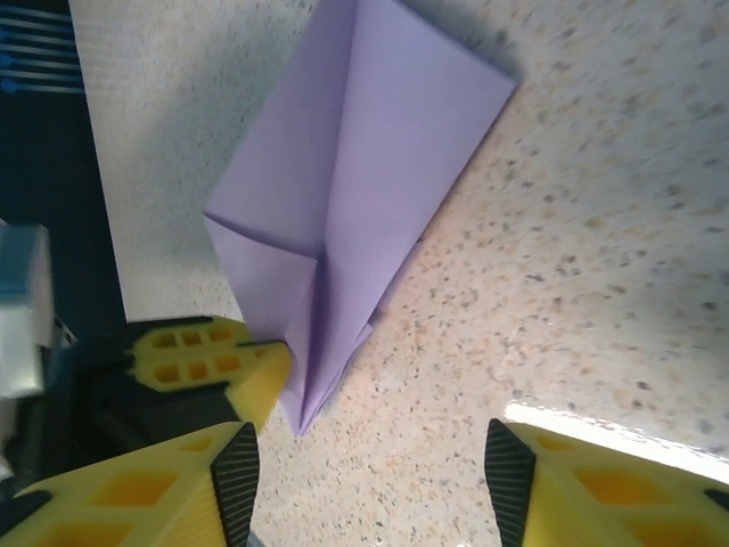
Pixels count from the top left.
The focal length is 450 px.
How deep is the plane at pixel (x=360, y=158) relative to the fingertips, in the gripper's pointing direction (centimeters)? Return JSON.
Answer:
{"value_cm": 10.5}
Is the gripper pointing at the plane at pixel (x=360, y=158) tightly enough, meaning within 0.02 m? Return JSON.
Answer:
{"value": false}
